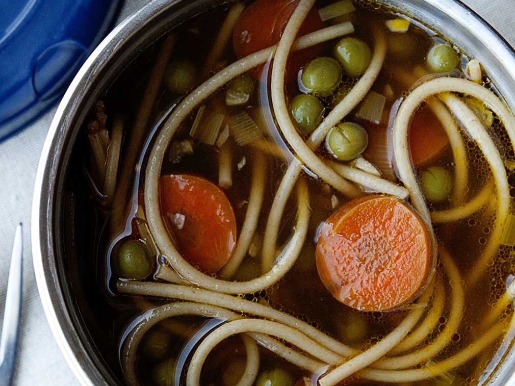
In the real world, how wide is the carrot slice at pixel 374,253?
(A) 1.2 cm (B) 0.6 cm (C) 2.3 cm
C

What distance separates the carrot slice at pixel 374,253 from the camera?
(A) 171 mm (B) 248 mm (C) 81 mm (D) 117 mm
B

